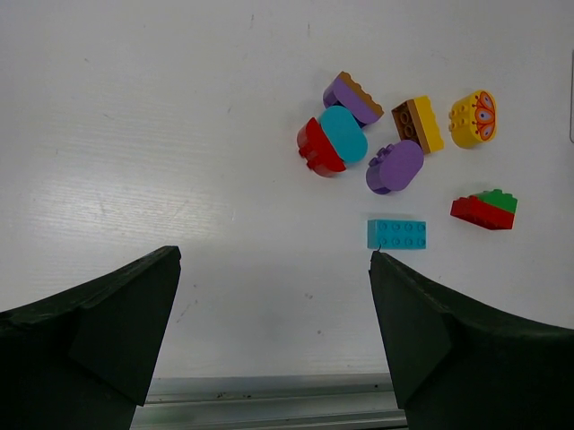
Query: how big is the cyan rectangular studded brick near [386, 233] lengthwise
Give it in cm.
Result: 6.6 centimetres
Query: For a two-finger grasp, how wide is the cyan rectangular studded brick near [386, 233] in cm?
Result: 3.0 centimetres
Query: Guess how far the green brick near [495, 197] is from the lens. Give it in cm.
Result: 40.8 centimetres
